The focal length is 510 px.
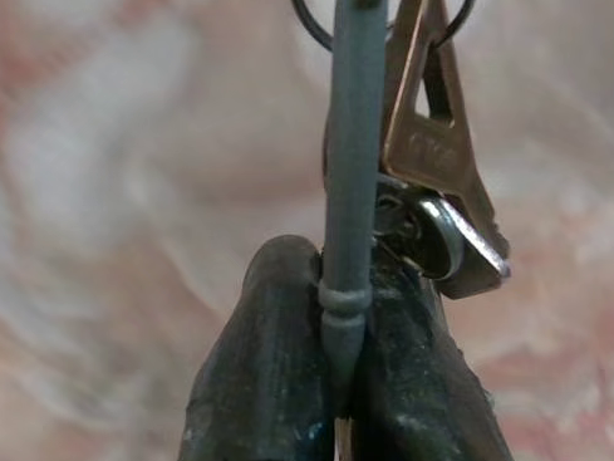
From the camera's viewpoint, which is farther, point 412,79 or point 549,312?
point 549,312

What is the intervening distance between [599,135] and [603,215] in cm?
4.9

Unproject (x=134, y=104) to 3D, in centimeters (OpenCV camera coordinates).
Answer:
(-5.3, -3.9, 15.2)

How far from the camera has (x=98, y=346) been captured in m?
0.18

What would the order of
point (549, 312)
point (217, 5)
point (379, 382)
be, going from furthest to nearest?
point (549, 312) → point (217, 5) → point (379, 382)

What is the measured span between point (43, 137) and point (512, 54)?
15.1 cm

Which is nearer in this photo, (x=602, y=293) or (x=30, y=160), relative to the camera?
(x=30, y=160)

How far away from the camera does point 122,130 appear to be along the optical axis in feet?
0.51

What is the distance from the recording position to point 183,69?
6.00 inches

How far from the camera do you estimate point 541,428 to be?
355 millimetres

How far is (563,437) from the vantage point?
383 millimetres

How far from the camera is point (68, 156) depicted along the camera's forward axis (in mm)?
152

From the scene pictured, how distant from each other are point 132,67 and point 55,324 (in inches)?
3.77

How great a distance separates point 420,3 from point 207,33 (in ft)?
0.26

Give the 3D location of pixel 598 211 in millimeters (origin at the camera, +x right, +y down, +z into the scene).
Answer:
(132, -9, 233)

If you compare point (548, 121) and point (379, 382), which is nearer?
point (379, 382)

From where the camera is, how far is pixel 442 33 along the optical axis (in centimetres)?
9.4

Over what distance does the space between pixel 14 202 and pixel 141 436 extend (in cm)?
11.0

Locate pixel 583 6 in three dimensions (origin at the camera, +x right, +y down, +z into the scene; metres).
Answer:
(0.091, -0.074, 0.168)

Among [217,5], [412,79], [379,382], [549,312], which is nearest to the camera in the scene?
[379,382]

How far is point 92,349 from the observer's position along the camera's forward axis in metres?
0.18

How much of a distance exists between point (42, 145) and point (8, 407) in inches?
4.05

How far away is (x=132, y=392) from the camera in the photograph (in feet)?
0.65
